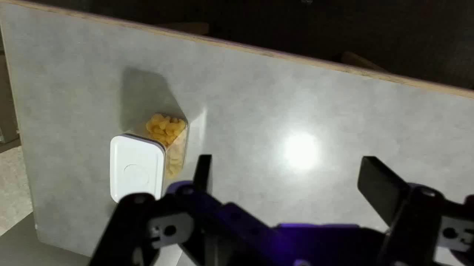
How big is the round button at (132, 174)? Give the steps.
True span ≈ 4.9 cm
Edge pixels: (123, 174), (147, 174)
Span in pixels = 147 − 123 = 24 px
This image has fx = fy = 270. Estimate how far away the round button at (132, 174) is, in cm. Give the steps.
Distance = focal length × true span ÷ span in pixels = 270 × 4.9 ÷ 24 = 55.1 cm
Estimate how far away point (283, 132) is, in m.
0.610
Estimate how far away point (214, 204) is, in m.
0.104
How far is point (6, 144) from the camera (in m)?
1.104
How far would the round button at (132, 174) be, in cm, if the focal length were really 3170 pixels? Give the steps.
Distance = focal length × true span ÷ span in pixels = 3170 × 4.9 ÷ 24 = 647.2 cm
